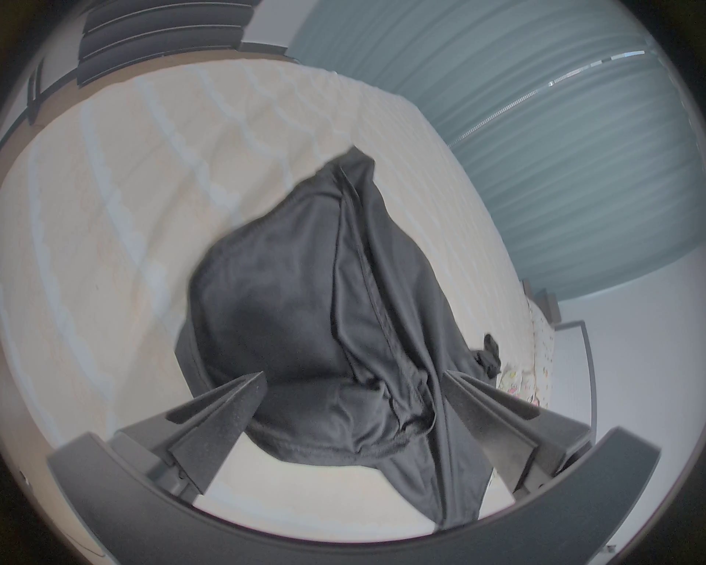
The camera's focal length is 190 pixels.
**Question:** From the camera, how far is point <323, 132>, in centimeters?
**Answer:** 23.4 centimeters

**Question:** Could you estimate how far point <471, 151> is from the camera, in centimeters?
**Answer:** 102.1 centimeters

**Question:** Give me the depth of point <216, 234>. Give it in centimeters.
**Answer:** 12.2 centimeters

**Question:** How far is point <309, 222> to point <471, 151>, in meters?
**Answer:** 1.483 meters

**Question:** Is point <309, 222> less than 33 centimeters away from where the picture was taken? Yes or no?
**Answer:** yes

